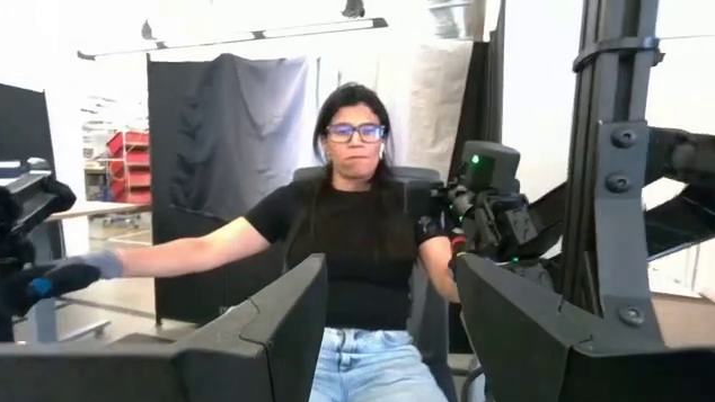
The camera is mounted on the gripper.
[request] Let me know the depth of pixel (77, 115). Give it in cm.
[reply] 384.2 cm
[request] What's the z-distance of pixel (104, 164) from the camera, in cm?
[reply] 538.0 cm
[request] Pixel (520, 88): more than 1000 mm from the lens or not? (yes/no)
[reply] yes
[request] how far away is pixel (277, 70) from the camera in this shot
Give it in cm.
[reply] 216.2 cm
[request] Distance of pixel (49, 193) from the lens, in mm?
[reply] 779 mm
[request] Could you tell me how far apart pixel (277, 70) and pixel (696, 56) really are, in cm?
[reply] 224.2 cm
